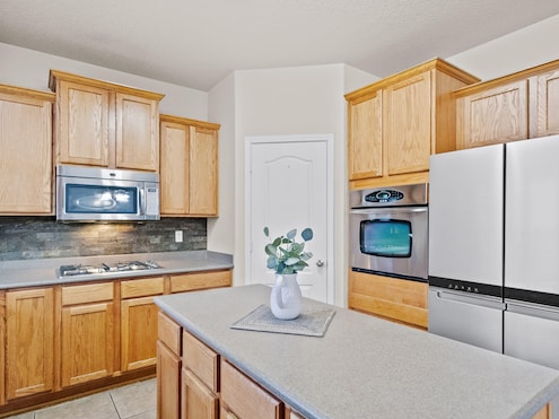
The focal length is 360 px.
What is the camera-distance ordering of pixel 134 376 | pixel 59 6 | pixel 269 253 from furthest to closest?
pixel 134 376
pixel 59 6
pixel 269 253

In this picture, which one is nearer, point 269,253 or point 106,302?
point 269,253

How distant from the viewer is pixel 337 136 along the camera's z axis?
3.18m

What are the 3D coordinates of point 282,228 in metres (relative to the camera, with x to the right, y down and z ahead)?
(0.03, 0.18, 3.29)

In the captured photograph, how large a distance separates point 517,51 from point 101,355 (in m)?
3.86

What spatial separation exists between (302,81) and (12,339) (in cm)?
298

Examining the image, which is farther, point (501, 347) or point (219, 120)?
point (219, 120)

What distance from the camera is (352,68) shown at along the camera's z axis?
3.28m

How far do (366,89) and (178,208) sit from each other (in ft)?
6.62

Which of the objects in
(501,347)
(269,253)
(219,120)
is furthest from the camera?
(219,120)

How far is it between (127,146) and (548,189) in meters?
3.02

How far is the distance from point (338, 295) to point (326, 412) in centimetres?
238

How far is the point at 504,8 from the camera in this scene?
7.71 feet

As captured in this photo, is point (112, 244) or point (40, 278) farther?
point (112, 244)

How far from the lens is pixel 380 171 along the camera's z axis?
2839 millimetres

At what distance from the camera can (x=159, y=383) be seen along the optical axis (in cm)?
185

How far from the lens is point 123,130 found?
3.11 metres

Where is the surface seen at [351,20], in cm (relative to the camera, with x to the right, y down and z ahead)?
(51, -132, 255)

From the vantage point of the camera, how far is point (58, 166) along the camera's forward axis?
2.82 meters

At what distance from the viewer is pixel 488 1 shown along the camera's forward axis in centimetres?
228

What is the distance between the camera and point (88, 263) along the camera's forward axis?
3.23m

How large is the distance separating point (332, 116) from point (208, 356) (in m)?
2.41

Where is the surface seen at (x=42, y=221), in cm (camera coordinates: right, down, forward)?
(-198, 11, 305)
